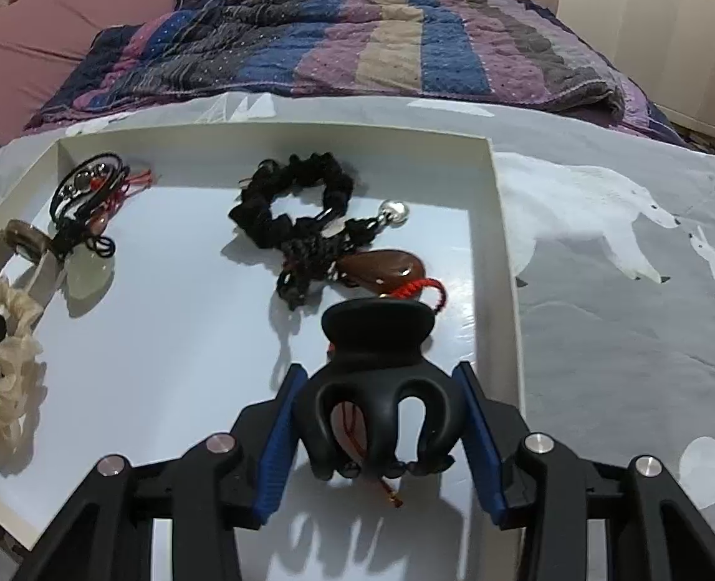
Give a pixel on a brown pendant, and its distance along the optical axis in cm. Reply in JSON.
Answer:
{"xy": [383, 267], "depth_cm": 16.8}

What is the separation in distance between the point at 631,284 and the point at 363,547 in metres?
0.18

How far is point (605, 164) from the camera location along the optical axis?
0.24 metres

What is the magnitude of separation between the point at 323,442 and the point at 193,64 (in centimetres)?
123.5

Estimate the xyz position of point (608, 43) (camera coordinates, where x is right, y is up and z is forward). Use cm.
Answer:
(142.6, 140.5, 150.8)

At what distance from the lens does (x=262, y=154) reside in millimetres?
217

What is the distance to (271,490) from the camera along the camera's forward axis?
0.237ft

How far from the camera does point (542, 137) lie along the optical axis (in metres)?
0.26

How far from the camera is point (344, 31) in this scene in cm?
106.9

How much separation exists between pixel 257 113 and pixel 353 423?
0.836ft

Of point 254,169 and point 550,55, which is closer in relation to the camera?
point 254,169

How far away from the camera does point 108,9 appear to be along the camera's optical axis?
3.904ft

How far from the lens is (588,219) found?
0.659 ft

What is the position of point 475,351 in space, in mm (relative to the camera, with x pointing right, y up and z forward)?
(49, -26, 155)

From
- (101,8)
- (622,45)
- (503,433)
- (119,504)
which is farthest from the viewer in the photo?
(622,45)

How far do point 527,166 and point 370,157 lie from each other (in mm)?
111

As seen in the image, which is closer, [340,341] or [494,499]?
[494,499]

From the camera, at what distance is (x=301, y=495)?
4.86 inches

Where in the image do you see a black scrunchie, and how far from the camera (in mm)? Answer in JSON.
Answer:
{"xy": [288, 197], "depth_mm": 214}
